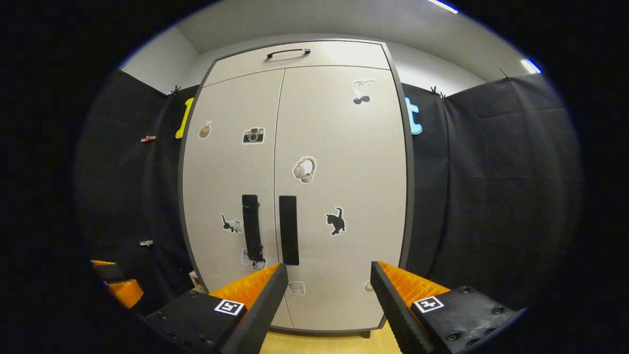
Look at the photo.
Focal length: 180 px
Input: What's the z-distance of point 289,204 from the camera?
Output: 273mm
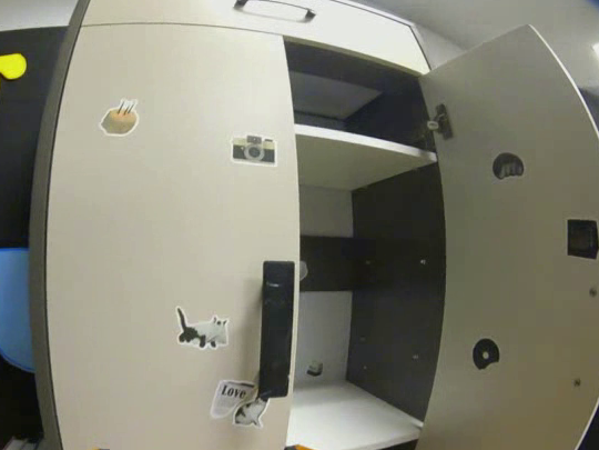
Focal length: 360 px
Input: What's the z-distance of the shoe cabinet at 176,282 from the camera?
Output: 307mm
